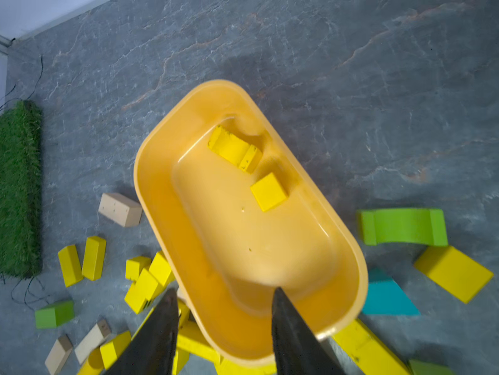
<question>What sideways direction in this view does the yellow cube at pixel (446, 266) need to be moved for it to be in line with the gripper? Format: JSON</question>
<answer>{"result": "left"}</answer>
<question>In the frame, are the jaws right or left of the orange tub at pixel (236, 250)? Format: JSON</question>
<answer>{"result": "left"}</answer>
<question>Getting the orange tub at pixel (236, 250) to the green block at pixel (413, 225) means moving it which way on screen, right or left? Format: JSON</question>
<answer>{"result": "right"}</answer>
<question>Is the yellow cube at pixel (446, 266) supposed to come closer to the camera or go farther from the camera to get to the orange tub at pixel (236, 250)? Format: JSON</question>
<answer>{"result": "farther"}</answer>
<question>Would the gripper fingertips undershoot the green block at pixel (413, 225) given a forward move of 7.5 inches? Format: JSON</question>
<answer>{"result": false}</answer>
